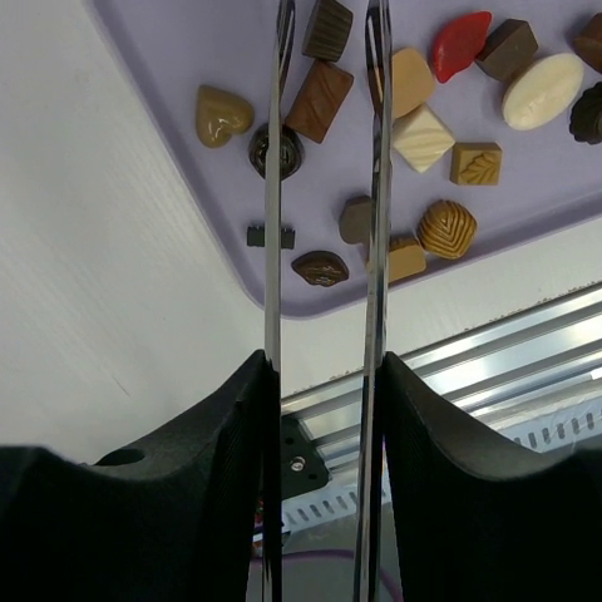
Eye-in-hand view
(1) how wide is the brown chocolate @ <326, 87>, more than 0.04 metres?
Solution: no
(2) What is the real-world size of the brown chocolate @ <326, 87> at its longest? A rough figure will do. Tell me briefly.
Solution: About 0.03 metres.
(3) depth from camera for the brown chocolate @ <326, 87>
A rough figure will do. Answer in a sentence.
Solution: The depth is 0.22 metres.
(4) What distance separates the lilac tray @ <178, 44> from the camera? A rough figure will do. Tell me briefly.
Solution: Around 0.23 metres.
